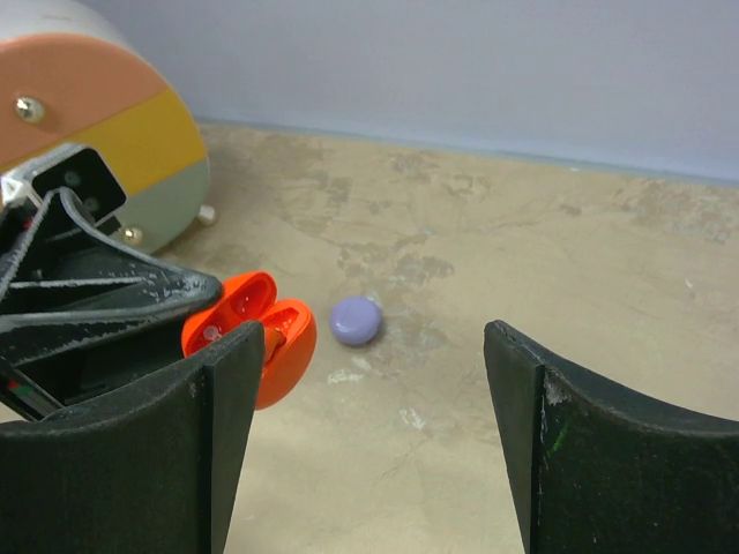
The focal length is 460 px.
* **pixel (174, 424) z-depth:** 0.084 m
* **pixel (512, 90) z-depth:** 0.518 m
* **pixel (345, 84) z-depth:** 0.600 m
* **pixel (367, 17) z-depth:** 0.514 m
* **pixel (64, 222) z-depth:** 0.213 m
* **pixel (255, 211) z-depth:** 0.570 m
